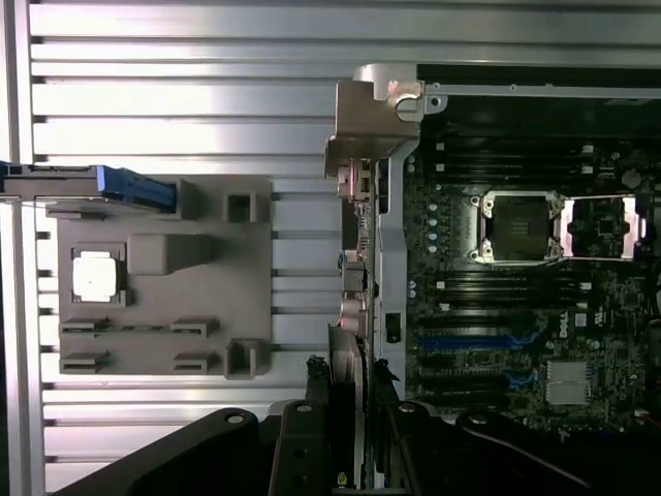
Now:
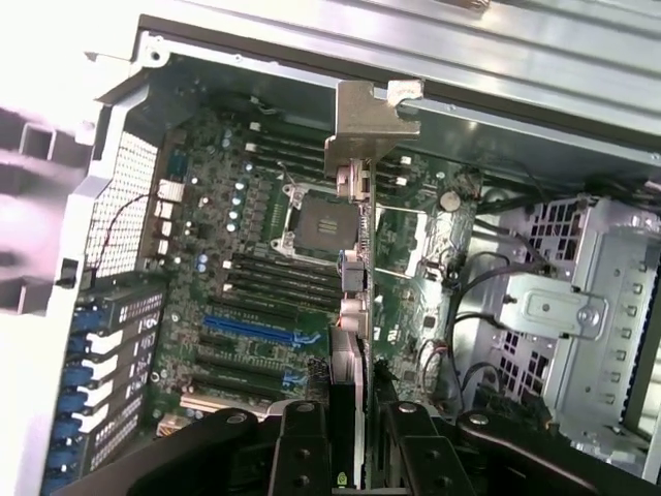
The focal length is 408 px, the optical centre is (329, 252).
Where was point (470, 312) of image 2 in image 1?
out of view
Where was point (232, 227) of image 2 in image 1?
[434, 248]
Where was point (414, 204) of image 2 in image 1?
[595, 189]
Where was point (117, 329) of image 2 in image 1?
hidden
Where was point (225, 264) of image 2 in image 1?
[438, 284]
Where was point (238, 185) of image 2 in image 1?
[431, 207]
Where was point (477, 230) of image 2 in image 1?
[657, 201]
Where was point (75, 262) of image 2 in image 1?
[397, 315]
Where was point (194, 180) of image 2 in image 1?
hidden
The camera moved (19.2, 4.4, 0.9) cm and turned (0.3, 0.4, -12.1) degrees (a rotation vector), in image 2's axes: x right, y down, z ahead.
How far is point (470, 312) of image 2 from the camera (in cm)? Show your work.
Match in image 1: out of view, so can't triangulate
Depth ≈ 42.0 cm
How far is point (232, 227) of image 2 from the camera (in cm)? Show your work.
Match in image 1: (434, 248)
Lens distortion: small
Without the rotation = (434, 248) rotated by (-0.3, -0.4, 12.1) degrees = (429, 272)
Disparity in x = 429 - 232 = 197 px
Pixels from centre = 429 - 329 = 100 px
Depth = (focal length × move right - pixels from centre × move ahead) / disparity = (408 × 19.2 - 100 × 0.9) / 197 = (7833.6 - 90) / 197 = 7743.6 / 197 = 39.3 cm
